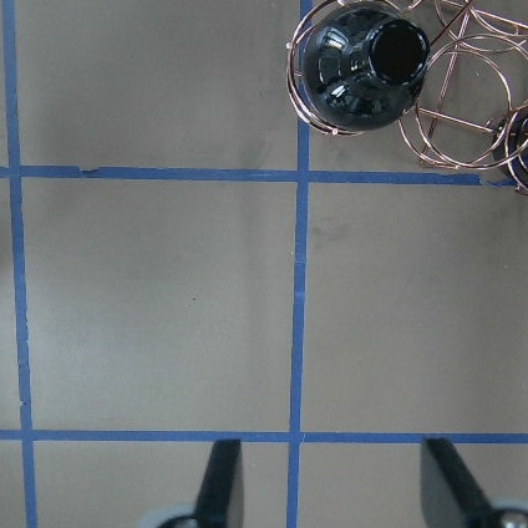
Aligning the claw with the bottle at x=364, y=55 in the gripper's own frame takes 20mm to the right and 133mm up.
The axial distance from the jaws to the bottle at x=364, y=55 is 98mm.
